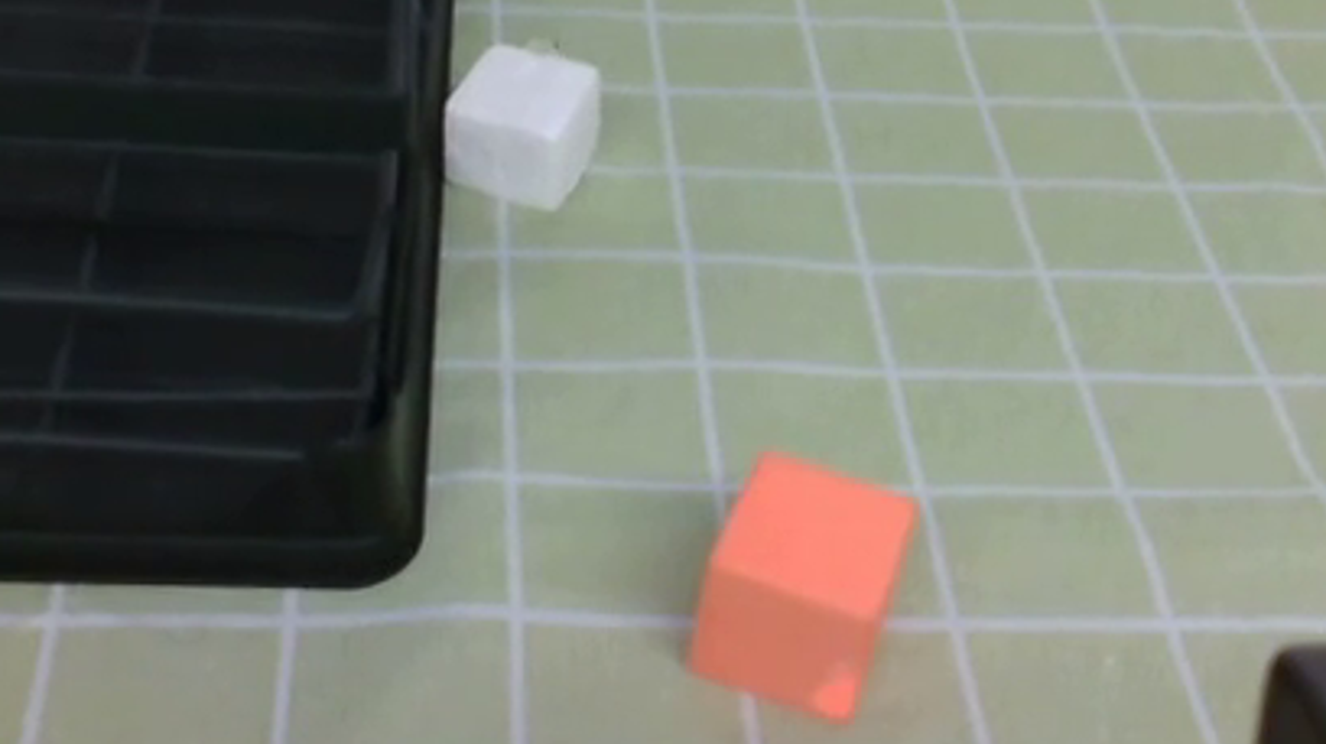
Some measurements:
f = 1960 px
Q: For a vector drawn from the small white cube at (521, 125) to the orange cube at (807, 583) in image coordinates, does its horizontal component point left or right?
A: right
Q: The gripper is over the small white cube at (521, 125) and must go to the orange cube at (807, 583). Which way across the image should it move, left or right?
A: right
Q: If a scanner read this picture from top to bottom, which of the orange cube at (807, 583) or the small white cube at (521, 125) would get scanned first?
A: the small white cube
